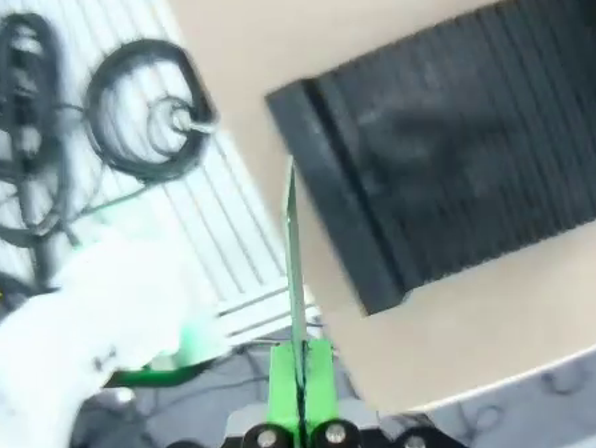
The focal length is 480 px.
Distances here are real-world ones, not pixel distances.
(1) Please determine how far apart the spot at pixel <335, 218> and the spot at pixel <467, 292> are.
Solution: 129 mm
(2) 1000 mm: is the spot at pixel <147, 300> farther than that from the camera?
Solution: no
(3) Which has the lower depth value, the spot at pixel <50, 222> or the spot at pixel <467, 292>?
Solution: the spot at pixel <467, 292>
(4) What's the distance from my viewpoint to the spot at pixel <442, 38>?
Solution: 316 mm
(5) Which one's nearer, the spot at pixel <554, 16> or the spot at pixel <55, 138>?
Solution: the spot at pixel <554, 16>
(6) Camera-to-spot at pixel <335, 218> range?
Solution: 339 mm
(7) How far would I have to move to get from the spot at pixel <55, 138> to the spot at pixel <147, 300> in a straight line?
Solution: 254 mm
